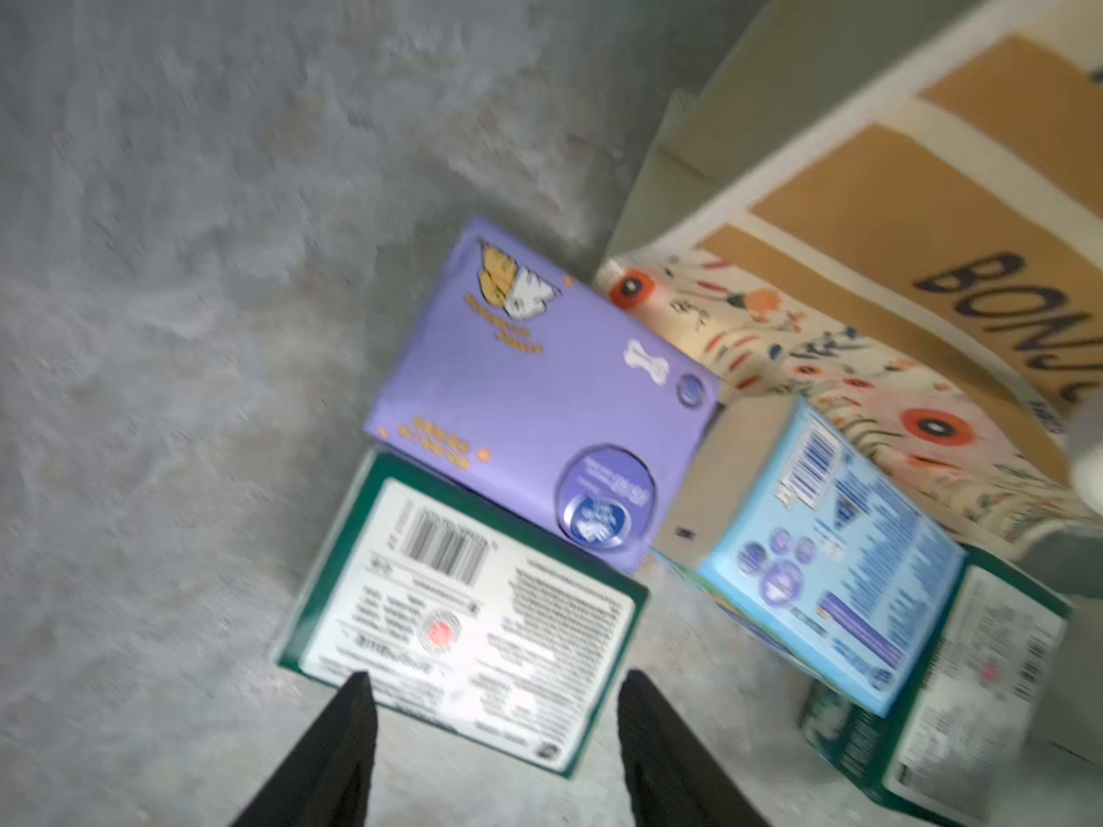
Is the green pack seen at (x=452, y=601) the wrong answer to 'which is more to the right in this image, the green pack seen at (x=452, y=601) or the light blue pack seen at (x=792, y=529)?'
Yes.

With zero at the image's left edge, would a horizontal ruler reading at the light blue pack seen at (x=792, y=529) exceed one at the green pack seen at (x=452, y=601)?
Yes.

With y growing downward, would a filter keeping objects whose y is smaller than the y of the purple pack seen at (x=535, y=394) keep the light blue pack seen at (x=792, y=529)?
No.

